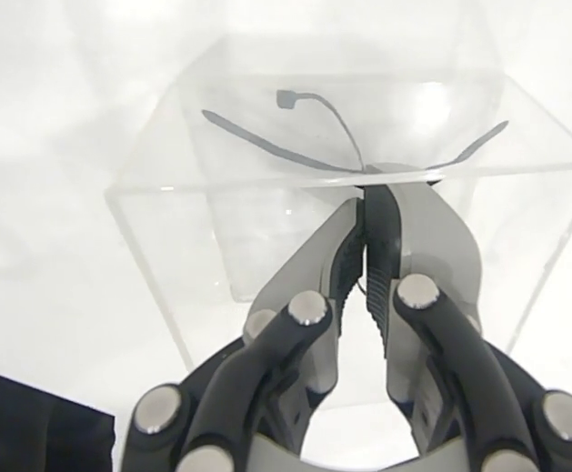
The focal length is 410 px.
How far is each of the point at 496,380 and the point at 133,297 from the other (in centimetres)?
13.6

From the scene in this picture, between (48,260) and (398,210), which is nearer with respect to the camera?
(398,210)

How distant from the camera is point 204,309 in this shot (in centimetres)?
17.4

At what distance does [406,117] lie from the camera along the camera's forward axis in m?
0.110

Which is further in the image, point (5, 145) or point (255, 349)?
point (5, 145)

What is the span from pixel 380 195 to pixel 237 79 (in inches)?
1.91

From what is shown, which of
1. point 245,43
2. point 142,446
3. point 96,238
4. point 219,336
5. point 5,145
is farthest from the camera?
point 219,336

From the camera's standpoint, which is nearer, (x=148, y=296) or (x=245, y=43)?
(x=245, y=43)

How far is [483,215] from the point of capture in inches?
5.39

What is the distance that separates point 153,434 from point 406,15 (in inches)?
3.97

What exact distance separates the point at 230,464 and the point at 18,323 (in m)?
0.144

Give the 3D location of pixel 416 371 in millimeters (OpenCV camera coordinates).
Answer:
(28, 28, 86)

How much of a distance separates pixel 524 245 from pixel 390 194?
82 mm

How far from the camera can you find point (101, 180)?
0.422ft

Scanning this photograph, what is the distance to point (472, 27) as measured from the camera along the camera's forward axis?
0.297 ft

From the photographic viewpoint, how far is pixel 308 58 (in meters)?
0.099

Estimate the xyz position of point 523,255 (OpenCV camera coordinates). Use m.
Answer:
(0.098, 0.008, 0.152)

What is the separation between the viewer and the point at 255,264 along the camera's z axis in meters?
0.155

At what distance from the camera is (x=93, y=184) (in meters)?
0.130

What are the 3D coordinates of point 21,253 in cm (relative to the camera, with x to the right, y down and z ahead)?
(-8.2, 0.4, 15.1)

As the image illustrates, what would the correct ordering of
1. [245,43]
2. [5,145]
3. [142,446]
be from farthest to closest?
[5,145]
[245,43]
[142,446]

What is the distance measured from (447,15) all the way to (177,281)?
12.7cm

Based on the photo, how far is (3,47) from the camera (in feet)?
0.334
